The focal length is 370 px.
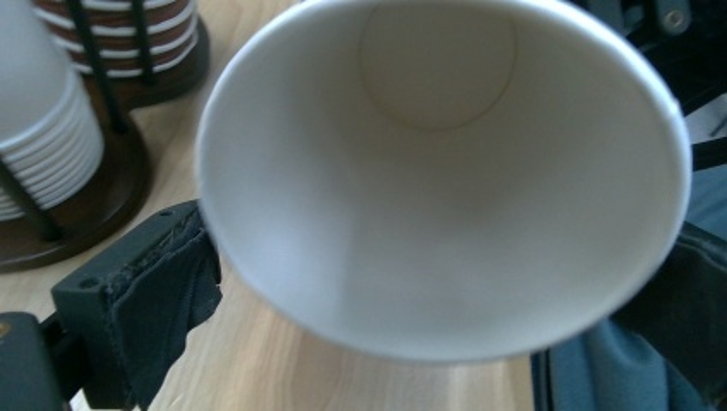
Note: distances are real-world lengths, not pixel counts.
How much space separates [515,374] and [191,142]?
0.23 metres

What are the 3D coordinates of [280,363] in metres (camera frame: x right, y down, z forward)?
(-0.040, 0.076, 0.178)

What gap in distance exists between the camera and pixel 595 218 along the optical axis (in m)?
0.07

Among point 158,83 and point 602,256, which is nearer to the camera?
point 602,256

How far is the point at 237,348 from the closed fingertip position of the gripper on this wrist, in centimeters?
11.5

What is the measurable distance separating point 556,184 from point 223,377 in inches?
6.30

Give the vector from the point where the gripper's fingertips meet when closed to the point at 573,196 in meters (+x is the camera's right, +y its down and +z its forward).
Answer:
(0.033, -0.004, -0.037)

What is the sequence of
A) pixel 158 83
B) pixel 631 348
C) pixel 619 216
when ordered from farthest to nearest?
pixel 158 83
pixel 631 348
pixel 619 216

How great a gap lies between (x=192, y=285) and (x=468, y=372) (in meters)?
0.18

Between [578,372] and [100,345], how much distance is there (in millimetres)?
214

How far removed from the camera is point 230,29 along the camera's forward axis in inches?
10.89

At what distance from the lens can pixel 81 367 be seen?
5.7cm

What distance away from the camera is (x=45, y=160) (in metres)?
0.15

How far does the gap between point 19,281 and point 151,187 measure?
6.8 cm

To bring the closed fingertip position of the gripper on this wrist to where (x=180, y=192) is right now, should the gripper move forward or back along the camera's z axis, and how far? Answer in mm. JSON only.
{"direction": "forward", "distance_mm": 92}

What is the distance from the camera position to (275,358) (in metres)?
0.18

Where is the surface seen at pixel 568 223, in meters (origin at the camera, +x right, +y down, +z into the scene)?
(0.042, 0.004, 0.076)

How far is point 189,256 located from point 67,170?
0.432ft

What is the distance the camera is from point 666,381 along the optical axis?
0.17 metres

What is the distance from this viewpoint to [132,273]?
0.201 feet

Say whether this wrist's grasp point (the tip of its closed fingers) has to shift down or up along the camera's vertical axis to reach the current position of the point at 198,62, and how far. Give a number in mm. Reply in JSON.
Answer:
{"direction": "up", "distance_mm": 94}

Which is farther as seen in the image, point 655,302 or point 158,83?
point 158,83

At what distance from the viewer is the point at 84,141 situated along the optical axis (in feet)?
0.55

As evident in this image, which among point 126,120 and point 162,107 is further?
point 162,107

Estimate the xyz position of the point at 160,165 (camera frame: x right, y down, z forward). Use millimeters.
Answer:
(-114, -23, 207)

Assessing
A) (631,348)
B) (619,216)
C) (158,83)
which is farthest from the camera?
(158,83)

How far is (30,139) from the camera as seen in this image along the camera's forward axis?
0.449 ft
